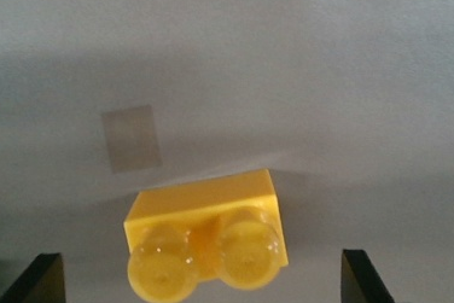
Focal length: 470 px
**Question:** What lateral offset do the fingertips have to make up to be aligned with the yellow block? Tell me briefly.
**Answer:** Taken left-right from the claw, the yellow block is located 5 mm to the left.

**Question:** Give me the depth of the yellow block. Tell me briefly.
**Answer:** The distance from the camera to the yellow block is 193 mm.

